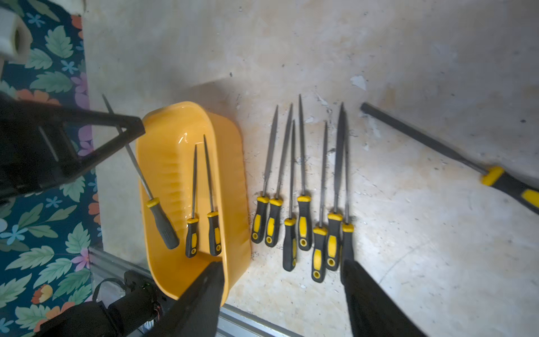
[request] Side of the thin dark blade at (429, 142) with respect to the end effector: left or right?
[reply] right
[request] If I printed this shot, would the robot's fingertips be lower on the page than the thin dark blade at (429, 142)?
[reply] Yes
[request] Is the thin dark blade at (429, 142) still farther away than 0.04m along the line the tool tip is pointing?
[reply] Yes
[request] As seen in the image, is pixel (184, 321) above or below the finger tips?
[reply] Below
